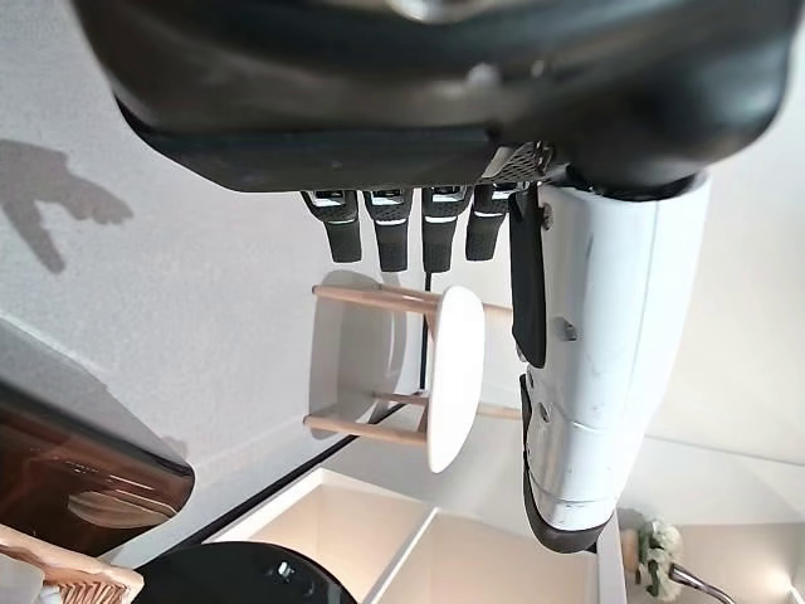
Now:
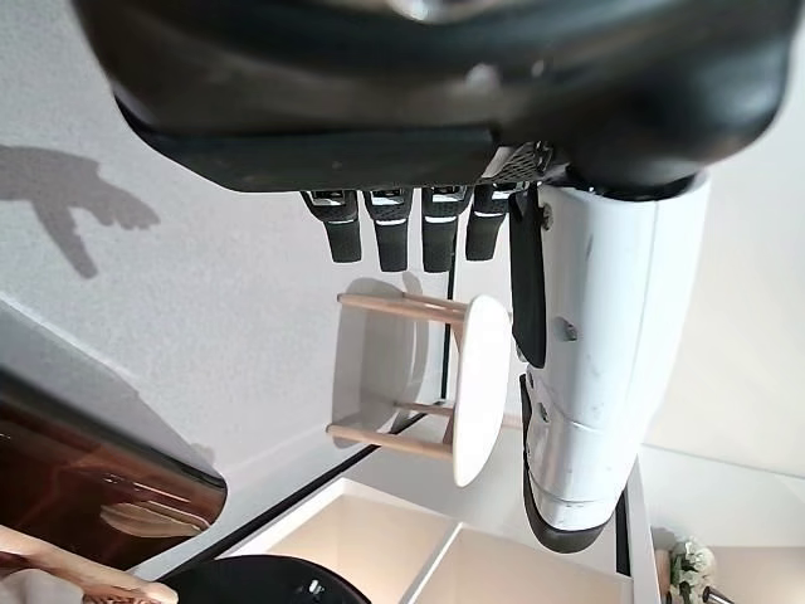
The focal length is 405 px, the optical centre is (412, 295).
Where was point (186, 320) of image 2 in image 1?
[155, 312]
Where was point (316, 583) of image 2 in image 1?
[285, 565]
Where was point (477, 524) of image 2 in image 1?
[451, 508]
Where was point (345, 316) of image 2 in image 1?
[321, 308]
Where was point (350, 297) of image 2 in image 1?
[326, 289]
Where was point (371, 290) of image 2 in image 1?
[348, 281]
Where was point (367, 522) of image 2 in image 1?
[345, 511]
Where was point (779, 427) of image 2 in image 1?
[740, 409]
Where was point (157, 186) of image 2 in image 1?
[122, 176]
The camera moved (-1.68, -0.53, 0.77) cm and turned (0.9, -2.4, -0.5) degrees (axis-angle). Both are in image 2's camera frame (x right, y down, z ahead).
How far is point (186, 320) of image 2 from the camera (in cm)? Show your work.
Same point in image 1: (155, 312)
Lens distortion: small
Corrected for the turn = (155, 312) rotated by (-0.9, 2.4, 0.5) degrees = (178, 316)
Parallax in x = 178 - 186 = -8 px, too small to triangulate
Depth by eye ≈ 64.6 cm
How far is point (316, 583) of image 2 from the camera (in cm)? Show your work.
Same point in image 1: (285, 565)
Lens distortion: small
Corrected for the turn = (285, 565) rotated by (-0.9, 2.4, 0.5) degrees = (300, 570)
Parallax in x = 300 - 316 = -16 px
Pixels from centre = 300 - 412 = -112 px
Depth = (focal length · move right - pixels from centre · move ahead) / parallax = (405 · (-1.68) - (-112) · 0.77) / (-16) = (-680.4 - (-86.24)) / (-16) = -594.16 / (-16) = 37.1 cm
